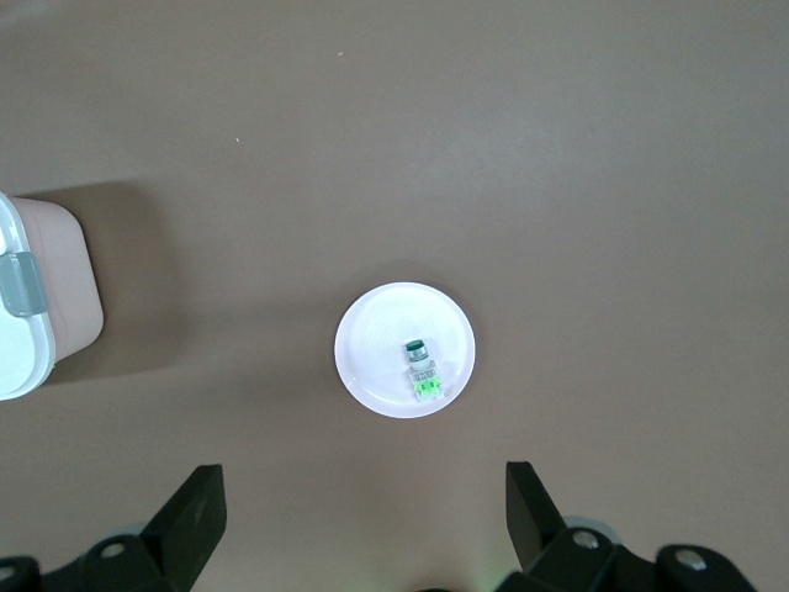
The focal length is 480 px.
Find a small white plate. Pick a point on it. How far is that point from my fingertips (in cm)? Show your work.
Where the fingertips would meet: pixel (365, 471), depth ~ 16.4 cm
Small white plate: pixel (398, 313), depth ~ 63.0 cm
Forward = object depth - fingertip depth = 63.0 - 16.4 = 46.6 cm
Right of the fingertips ~ 1.3 cm
Down from the fingertips ~ -3.9 cm
Straight-line distance = sqrt(forward**2 + right**2 + down**2) = sqrt(46.6**2 + 1.3**2 + (-3.9)**2) = 46.8 cm
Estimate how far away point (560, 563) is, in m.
0.097
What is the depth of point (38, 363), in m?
0.502
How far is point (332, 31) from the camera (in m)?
0.579
